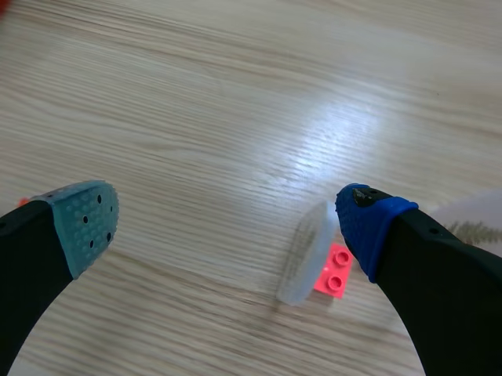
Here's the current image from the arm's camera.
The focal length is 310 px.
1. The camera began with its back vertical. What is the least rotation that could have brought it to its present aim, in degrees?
74
